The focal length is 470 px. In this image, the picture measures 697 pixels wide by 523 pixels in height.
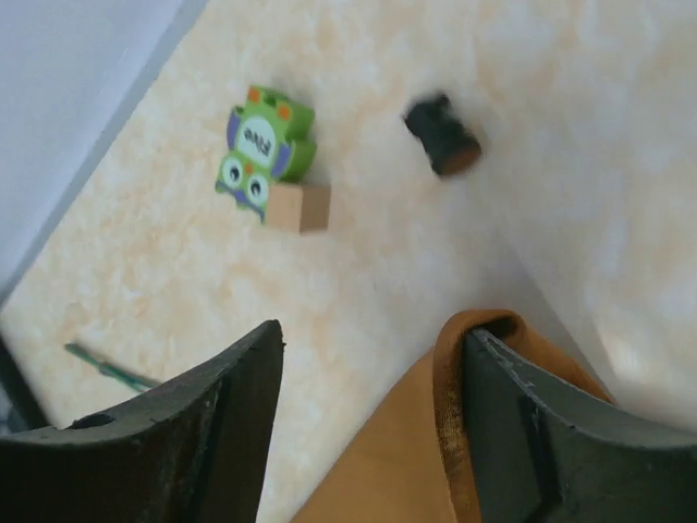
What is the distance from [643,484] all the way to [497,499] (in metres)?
0.060

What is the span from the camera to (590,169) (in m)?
0.193

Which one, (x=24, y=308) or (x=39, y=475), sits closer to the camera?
(x=39, y=475)

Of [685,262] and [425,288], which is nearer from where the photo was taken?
[685,262]

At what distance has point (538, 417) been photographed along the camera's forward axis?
0.246 ft

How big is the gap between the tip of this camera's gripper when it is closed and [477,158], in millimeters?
114

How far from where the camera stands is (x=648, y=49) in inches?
6.91

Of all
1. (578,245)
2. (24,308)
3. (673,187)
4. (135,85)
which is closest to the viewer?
(673,187)

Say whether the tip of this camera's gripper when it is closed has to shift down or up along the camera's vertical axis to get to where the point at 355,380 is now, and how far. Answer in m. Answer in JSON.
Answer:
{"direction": "down", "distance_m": 0.049}

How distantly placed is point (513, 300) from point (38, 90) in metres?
0.351

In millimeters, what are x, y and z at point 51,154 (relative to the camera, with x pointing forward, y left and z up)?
(409, 247, 90)

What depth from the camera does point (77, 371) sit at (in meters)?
0.477

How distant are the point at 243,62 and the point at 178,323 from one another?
199mm

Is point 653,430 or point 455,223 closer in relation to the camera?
point 653,430

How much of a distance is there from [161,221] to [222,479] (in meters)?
0.308

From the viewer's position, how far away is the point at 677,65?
17.1 centimetres

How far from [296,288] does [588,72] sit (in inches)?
7.70

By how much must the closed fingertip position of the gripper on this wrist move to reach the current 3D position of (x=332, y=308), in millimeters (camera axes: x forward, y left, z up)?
(135, 16, -7)

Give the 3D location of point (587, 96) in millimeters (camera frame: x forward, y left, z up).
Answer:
(190, -100, 69)

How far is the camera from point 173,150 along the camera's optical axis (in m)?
0.349

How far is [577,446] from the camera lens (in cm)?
5.9

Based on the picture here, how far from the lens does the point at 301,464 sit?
31.6cm

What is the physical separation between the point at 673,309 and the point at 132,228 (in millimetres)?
374

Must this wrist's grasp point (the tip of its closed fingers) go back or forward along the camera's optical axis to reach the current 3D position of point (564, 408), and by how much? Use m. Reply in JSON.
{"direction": "back", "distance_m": 0.071}

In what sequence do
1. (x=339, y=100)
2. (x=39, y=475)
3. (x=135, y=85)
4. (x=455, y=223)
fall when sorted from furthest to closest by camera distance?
1. (x=135, y=85)
2. (x=339, y=100)
3. (x=455, y=223)
4. (x=39, y=475)

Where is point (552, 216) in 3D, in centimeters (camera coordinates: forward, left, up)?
(20.4, -9.1, 2.0)

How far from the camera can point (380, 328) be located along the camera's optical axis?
0.265 metres
